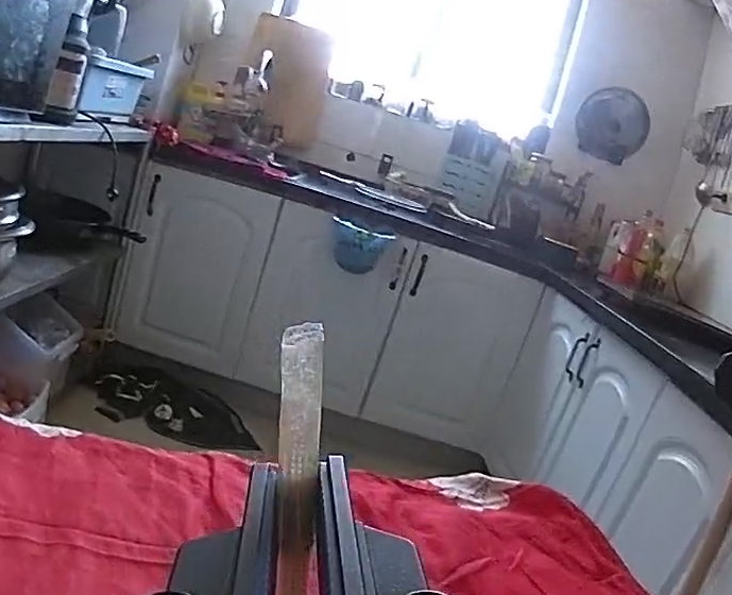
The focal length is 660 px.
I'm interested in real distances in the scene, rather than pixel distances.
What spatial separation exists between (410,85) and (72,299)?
4.778 ft

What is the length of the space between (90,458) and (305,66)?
6.631ft

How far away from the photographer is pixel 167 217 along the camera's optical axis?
186.8 centimetres

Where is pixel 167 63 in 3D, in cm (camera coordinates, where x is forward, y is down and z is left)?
(202.1, -79.1, 64.3)

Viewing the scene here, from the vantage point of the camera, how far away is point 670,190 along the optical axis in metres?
2.359

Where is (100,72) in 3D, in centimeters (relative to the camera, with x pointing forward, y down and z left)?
(144.9, -56.2, 63.5)

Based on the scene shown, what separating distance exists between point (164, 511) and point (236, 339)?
1517 mm

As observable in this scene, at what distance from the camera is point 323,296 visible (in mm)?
1923

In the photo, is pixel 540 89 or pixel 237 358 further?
pixel 540 89

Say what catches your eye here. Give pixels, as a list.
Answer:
- dark counter [609,292]

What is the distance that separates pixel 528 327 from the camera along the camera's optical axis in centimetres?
195.2

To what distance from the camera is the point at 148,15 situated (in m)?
1.948

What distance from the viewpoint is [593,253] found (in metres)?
2.292

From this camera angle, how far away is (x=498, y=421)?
1989 mm

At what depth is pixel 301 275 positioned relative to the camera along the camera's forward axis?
75.17 inches

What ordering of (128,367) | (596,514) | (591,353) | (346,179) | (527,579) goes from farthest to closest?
(346,179) > (128,367) > (591,353) > (596,514) > (527,579)

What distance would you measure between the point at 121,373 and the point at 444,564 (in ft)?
5.332

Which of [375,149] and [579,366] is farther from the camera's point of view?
[375,149]
